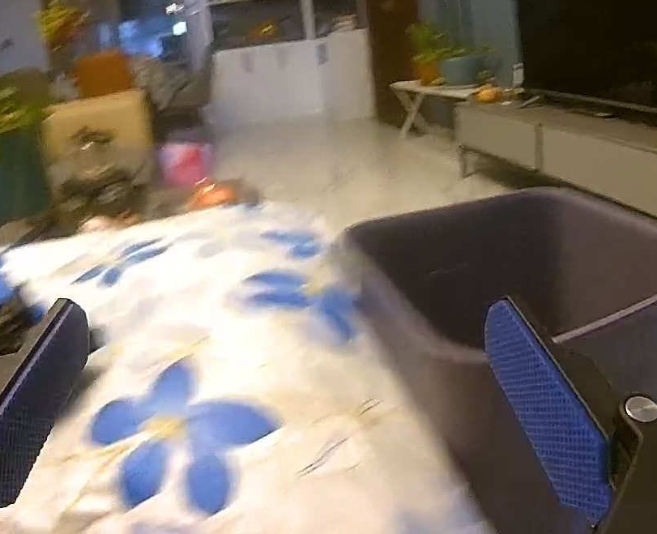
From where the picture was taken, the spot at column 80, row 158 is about 104 cm away.
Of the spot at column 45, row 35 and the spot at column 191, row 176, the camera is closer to the spot at column 191, row 176.
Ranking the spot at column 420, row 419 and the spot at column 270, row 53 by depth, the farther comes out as the spot at column 270, row 53.
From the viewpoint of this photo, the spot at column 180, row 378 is 28 cm away.
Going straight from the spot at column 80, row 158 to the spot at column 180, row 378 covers 96 cm.
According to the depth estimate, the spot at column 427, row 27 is 272 cm from the camera.
